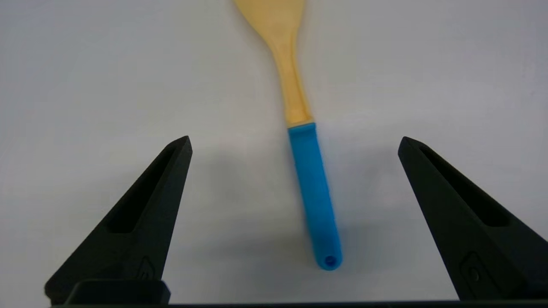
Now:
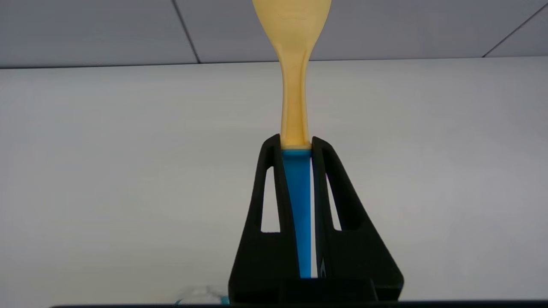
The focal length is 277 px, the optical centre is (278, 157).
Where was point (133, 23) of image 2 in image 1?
out of view
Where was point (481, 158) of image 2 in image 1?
out of view
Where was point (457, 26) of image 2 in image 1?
out of view
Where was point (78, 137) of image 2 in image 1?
out of view
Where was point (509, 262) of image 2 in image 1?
out of view
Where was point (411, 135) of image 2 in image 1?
[480, 28]
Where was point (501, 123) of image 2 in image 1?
out of view
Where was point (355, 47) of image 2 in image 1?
out of view
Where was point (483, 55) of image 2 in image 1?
out of view
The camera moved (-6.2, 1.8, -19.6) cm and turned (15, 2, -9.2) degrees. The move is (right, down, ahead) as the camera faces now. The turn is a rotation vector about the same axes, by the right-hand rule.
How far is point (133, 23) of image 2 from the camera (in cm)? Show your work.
Same point in image 1: out of view, so can't triangulate
Estimated depth ≈ 30.6 cm
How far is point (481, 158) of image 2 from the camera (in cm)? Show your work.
Same point in image 1: out of view, so can't triangulate
Estimated depth ≈ 35.6 cm
